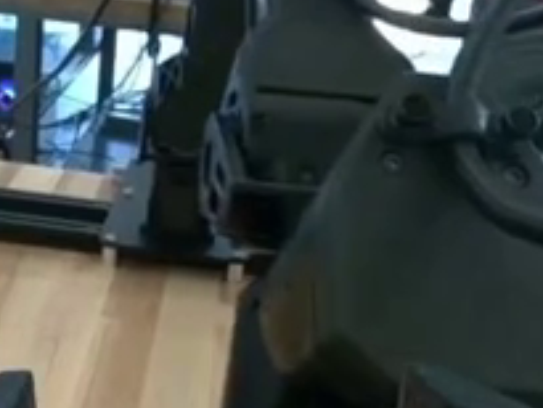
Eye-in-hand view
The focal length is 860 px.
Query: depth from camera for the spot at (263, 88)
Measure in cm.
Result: Roughly 28.9cm.
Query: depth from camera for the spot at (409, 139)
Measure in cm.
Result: Roughly 20.1cm.
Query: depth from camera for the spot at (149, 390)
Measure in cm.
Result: Roughly 56.0cm.
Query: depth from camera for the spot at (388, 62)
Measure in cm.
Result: Roughly 30.8cm.
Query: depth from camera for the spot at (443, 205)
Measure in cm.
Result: Roughly 19.7cm.
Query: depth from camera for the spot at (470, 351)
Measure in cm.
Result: Roughly 18.3cm.
